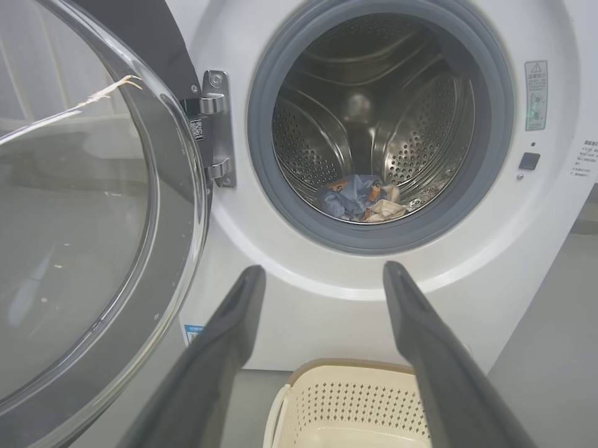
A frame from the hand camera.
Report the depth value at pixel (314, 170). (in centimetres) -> Roughly 75.6 centimetres
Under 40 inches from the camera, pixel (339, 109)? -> Yep
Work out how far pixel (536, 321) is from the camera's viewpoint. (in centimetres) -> Roughly 71.9 centimetres
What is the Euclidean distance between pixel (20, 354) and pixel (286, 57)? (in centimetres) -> Roughly 35.3 centimetres
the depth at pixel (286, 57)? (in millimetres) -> Roughly 336 millimetres
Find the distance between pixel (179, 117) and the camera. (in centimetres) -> Roughly 21.2 centimetres
